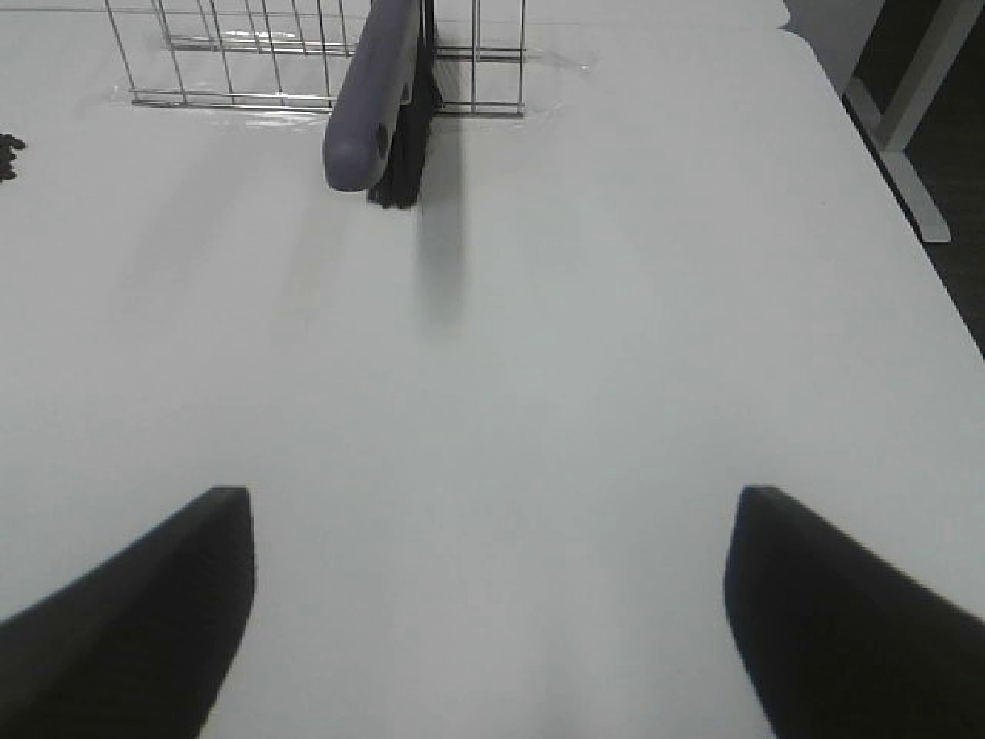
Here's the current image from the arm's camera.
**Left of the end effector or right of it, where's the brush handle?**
left

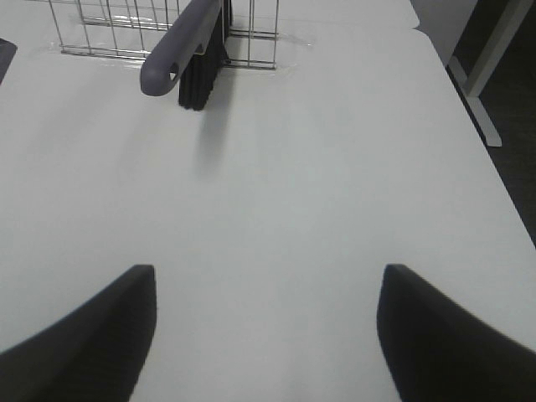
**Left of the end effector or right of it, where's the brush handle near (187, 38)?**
left

